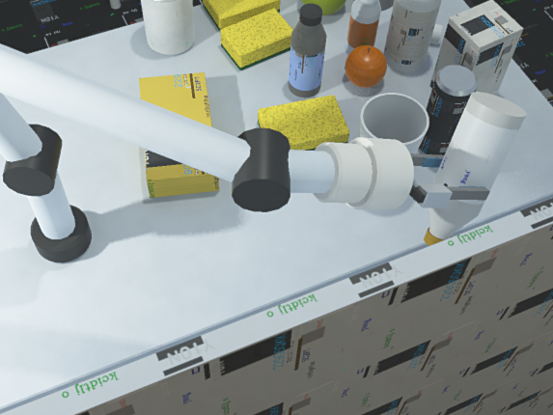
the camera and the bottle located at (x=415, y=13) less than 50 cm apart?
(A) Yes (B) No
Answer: B
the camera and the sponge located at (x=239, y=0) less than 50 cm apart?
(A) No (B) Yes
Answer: A
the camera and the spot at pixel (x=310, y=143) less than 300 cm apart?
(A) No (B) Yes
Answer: B
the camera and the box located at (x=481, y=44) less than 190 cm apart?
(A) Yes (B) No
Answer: A
